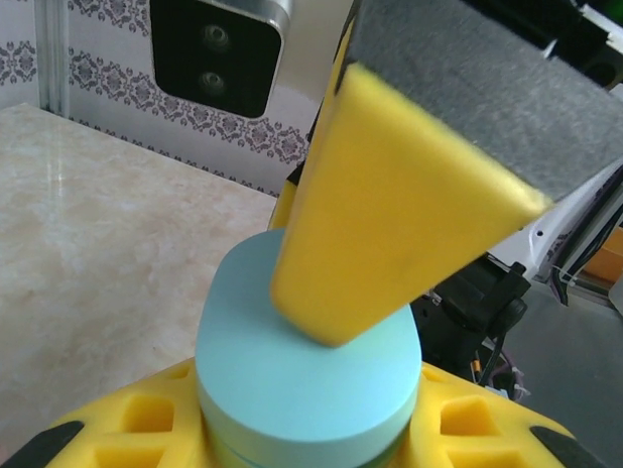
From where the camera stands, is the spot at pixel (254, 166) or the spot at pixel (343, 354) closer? the spot at pixel (343, 354)
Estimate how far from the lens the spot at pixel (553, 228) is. 37.7 centimeters
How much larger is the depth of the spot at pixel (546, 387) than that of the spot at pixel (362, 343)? 42.8 centimeters
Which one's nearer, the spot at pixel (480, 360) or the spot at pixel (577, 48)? the spot at pixel (577, 48)
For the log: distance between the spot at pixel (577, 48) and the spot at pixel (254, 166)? 69.5 centimeters
